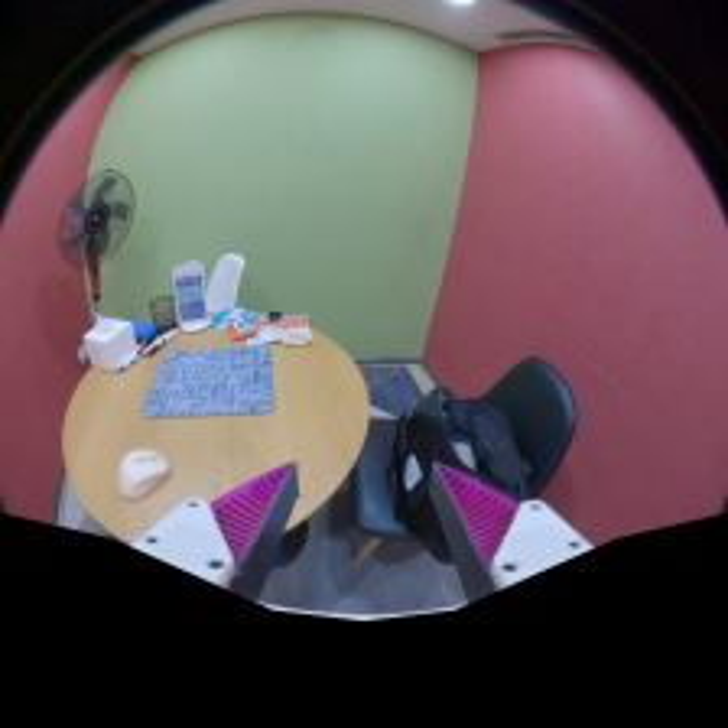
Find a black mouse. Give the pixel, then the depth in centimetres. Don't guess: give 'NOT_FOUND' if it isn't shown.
NOT_FOUND
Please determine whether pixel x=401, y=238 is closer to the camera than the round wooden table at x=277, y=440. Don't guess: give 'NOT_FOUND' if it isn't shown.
No
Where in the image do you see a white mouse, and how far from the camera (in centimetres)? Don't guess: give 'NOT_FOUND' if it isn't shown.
x=144, y=472, 32.0 centimetres
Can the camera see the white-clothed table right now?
No
